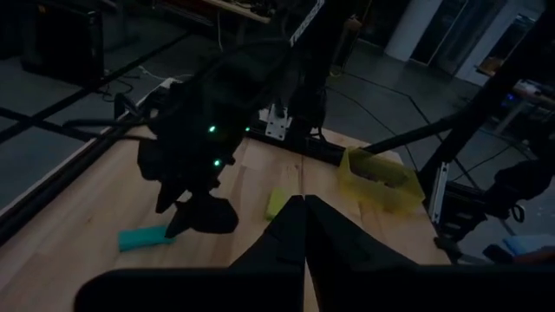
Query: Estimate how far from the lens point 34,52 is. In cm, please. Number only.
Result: 198.1
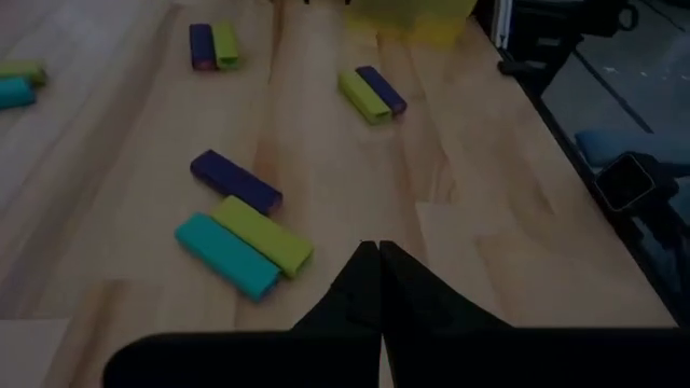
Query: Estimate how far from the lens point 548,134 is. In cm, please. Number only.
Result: 40.8
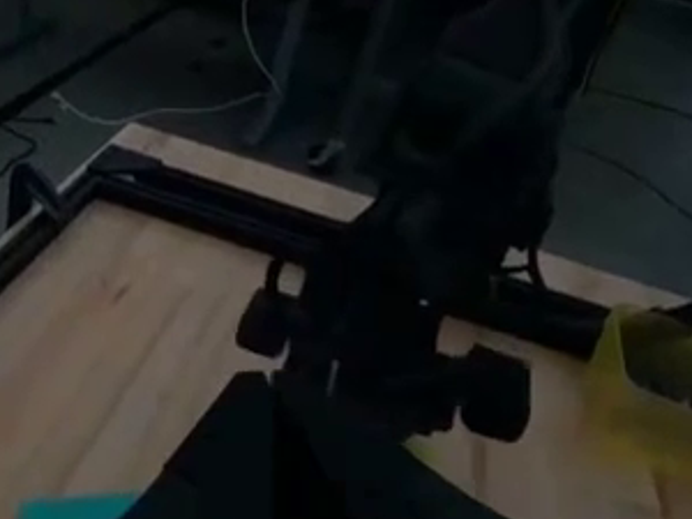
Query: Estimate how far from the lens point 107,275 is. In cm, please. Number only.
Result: 61.8
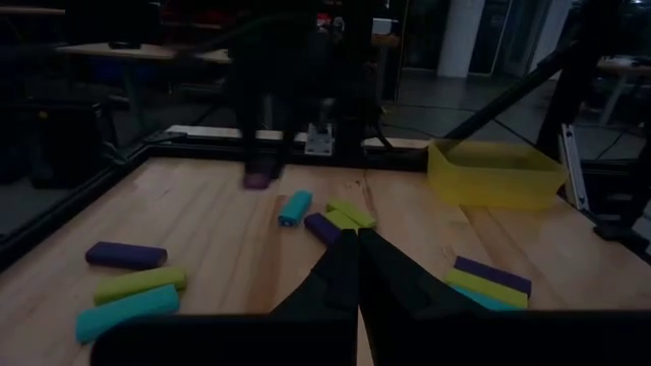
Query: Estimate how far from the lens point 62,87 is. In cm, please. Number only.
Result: 322.7
